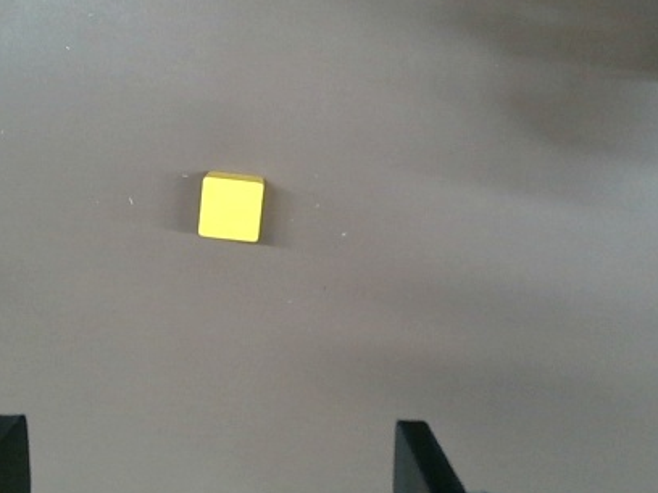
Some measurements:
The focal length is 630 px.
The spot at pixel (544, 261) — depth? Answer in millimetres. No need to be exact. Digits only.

588

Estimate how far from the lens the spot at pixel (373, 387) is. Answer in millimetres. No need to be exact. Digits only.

602

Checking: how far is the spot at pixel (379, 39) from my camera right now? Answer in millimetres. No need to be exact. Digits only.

530

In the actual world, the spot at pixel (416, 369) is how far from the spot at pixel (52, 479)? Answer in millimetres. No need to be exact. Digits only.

369

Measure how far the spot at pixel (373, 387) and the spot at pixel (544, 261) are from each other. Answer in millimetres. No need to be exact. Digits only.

194

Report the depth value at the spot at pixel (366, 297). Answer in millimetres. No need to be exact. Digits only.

582

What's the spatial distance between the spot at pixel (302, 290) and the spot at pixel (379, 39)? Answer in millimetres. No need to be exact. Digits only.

232

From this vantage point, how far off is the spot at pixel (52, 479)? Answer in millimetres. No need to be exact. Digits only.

596

